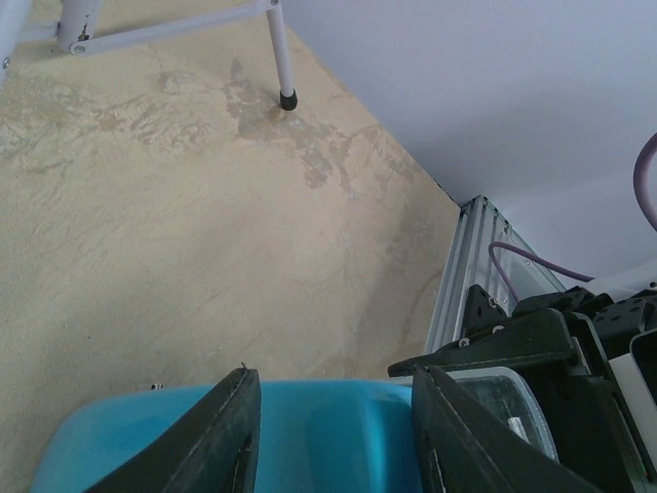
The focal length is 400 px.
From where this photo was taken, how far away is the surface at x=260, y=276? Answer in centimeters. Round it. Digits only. 33
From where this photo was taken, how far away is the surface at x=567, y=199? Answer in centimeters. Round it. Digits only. 65
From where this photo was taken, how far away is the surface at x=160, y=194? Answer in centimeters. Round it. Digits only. 31
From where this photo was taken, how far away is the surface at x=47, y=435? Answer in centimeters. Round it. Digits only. 20
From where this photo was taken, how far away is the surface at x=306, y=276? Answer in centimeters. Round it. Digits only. 37
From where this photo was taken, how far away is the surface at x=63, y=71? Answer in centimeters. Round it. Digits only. 31
